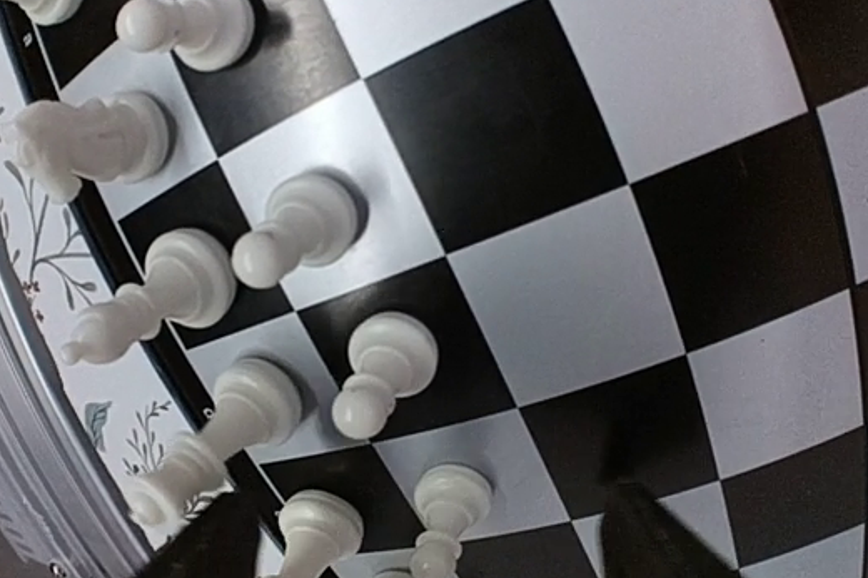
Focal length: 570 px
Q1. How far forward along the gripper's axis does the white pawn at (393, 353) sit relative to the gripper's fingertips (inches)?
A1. 0.5

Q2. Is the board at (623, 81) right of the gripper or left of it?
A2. right

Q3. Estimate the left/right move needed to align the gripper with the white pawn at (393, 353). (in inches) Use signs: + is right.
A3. -0.2

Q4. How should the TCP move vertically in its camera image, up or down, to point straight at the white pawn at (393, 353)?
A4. up

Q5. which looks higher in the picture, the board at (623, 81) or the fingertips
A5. the board at (623, 81)

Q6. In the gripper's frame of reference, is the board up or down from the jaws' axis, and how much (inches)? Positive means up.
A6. +2.9

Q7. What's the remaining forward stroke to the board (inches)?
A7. 0.7

